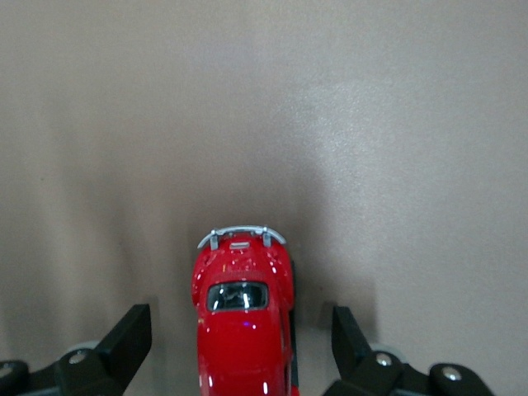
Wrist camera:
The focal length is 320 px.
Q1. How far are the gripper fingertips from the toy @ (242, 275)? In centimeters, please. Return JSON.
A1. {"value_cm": 4.7}

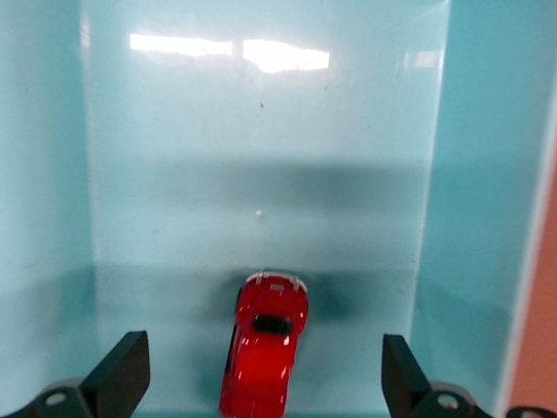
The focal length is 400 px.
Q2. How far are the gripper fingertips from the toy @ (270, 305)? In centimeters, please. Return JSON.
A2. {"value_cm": 7.2}

